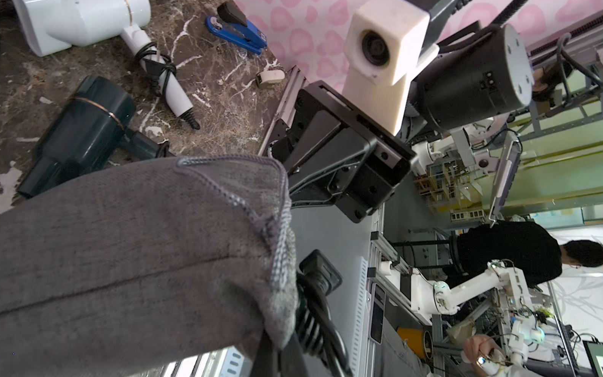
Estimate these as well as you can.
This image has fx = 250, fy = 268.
closer to camera (the white dryer located at (79, 10) vs pixel (48, 338))	pixel (48, 338)
pixel (361, 373) or pixel (261, 240) in front	pixel (261, 240)
pixel (27, 294) distance from viewpoint (centimeters)	9.2
